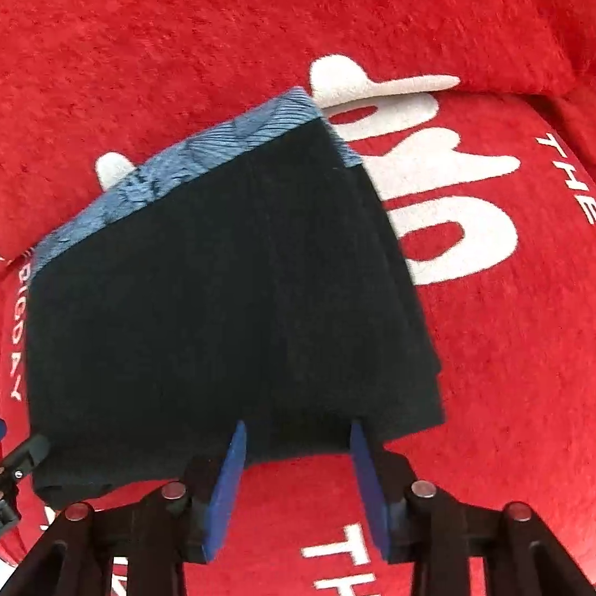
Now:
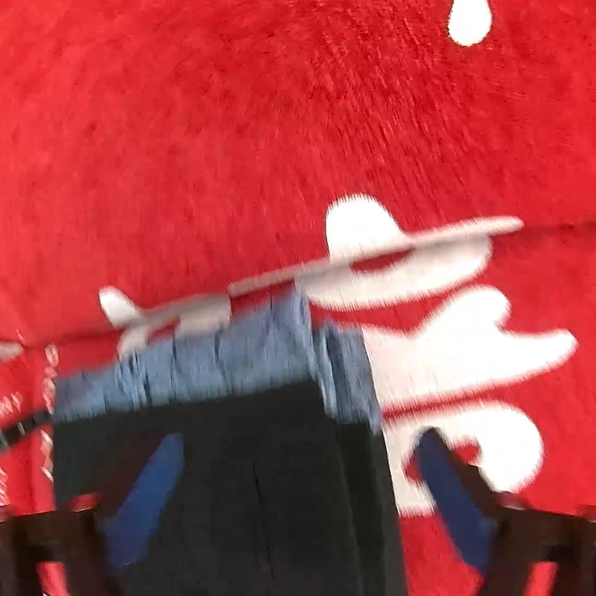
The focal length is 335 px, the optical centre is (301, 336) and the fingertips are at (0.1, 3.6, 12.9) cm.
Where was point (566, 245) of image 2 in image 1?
[499, 109]
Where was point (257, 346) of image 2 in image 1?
[269, 114]
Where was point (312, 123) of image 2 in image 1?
[303, 6]
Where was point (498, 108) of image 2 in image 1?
[432, 3]
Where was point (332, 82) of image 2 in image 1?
out of view
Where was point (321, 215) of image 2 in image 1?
[307, 67]
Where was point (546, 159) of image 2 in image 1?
[473, 39]
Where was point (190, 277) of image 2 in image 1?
[192, 124]
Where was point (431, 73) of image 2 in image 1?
out of view
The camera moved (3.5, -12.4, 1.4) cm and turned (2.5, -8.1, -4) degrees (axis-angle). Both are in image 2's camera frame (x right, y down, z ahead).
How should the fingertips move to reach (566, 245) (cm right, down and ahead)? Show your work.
Same point in image 1: (499, 109)
Lens distortion: too large to triangulate
Depth by eye ≈ 18.0 cm
Right of the camera ≈ 19.4 cm
Down from the camera ≈ -6.6 cm
From the fingertips = (right, down, depth) - fingertips = (19.4, -6.6, 18.0) - (0.1, 3.6, 12.9) = (19.3, -10.2, 5.1) cm
Would closing now pinch that exact spot? no
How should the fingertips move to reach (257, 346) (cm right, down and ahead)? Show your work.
Same point in image 1: (269, 114)
Lens distortion: too large to triangulate
Depth by eye ≈ 15.5 cm
Right of the camera = (x - centre x) × depth / focal length = (257 - 301) × 15.5 / 335 = -2.0 cm
Down from the camera = (y - centre y) × depth / focal length = (346 - 336) × 15.5 / 335 = 0.5 cm
From the fingertips = (right, down, depth) - fingertips = (-2.0, 0.5, 15.5) - (0.1, 3.6, 12.9) = (-2.1, -3.1, 2.6) cm
Would closing now pinch that exact spot? no
